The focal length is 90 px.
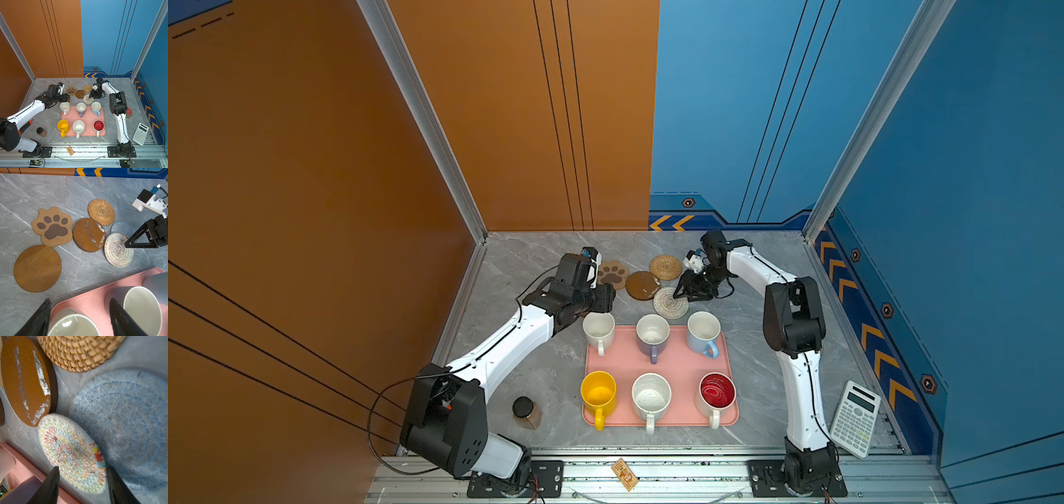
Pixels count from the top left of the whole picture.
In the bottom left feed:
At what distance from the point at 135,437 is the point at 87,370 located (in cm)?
6.8

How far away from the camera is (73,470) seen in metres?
0.116

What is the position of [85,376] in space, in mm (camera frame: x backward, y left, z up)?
(-90, -2, 39)

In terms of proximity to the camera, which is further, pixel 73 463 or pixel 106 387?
pixel 73 463

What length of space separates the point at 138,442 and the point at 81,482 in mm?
82

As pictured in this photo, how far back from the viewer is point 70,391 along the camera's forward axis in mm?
104

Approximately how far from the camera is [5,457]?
0.776ft

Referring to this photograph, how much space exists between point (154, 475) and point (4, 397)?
0.864 ft

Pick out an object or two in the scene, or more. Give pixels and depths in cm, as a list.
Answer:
- pale blue coaster (142, 423): 7.4 cm
- cream woven coaster (69, 452): 10.8 cm

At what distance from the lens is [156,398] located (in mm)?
66

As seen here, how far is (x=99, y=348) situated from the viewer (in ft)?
0.231

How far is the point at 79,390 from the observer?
0.098 m

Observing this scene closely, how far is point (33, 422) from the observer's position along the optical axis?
13.9 centimetres

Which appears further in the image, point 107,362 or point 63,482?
point 63,482

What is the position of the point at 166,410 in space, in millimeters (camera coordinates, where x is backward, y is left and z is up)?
(-64, -57, 6)

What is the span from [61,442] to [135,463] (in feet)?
0.255

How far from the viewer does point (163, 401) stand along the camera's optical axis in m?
0.064

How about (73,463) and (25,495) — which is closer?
(73,463)
